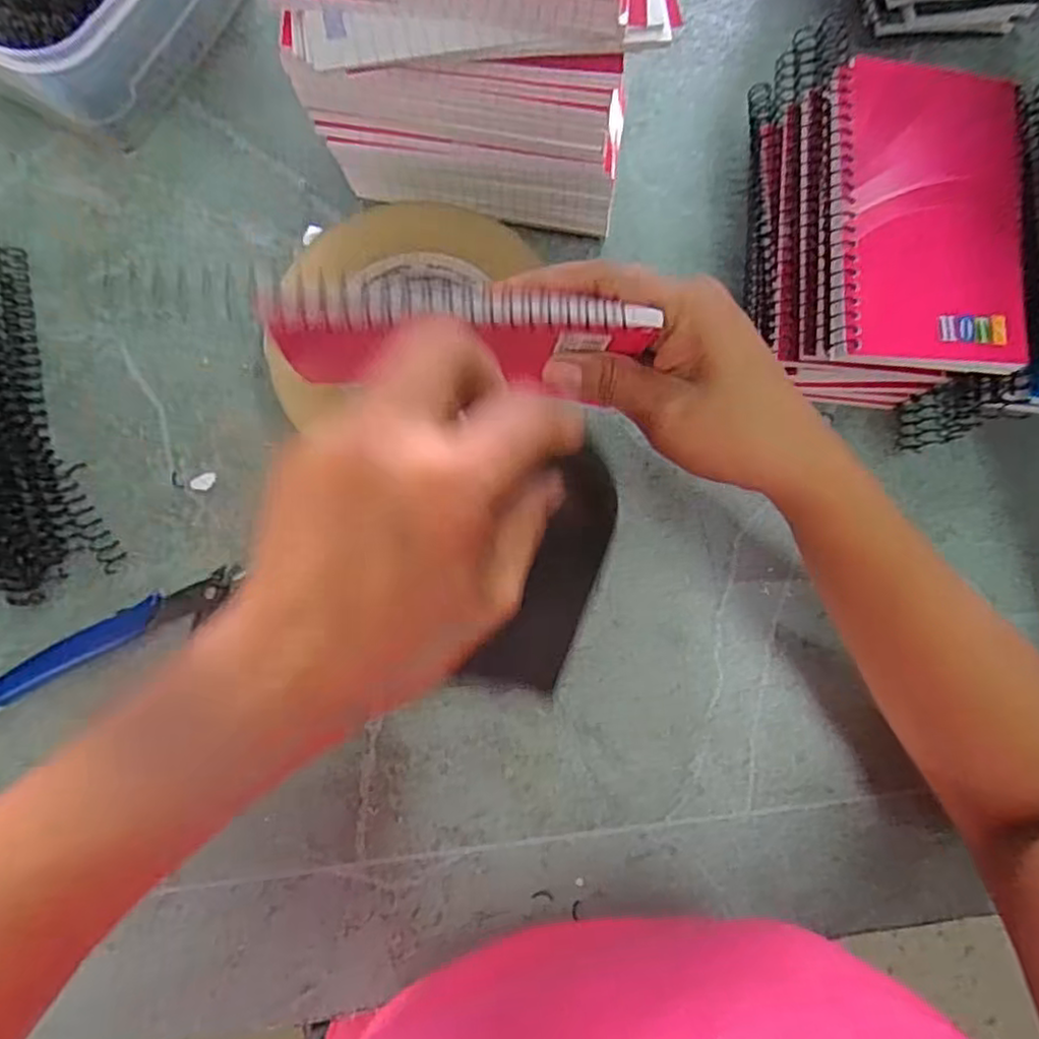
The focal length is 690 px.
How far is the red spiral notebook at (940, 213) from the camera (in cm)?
29.4
